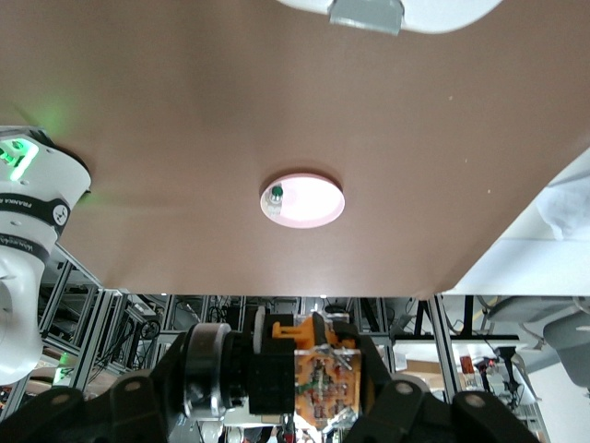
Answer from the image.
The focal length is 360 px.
Prompt: What's the z-distance of pixel 169,16 from the camera?
Response: around 462 millimeters

Prompt: Roughly how far is pixel 169,16 from pixel 60,89 in the actual scene?
Response: around 231 millimeters

Prompt: What distance separates pixel 113,176 from the camera?
Response: around 726 millimeters

Prompt: At what distance from the camera does pixel 195,227 appear?
Response: around 884 millimeters

Prompt: Pixel 60,89 nearer to the lens than pixel 475,406?
Response: no

Prompt: How far from the camera would you say pixel 271,353 is?
Response: around 122 millimeters

Prompt: what is distance of pixel 350,230 to the camera
Response: around 894 millimeters

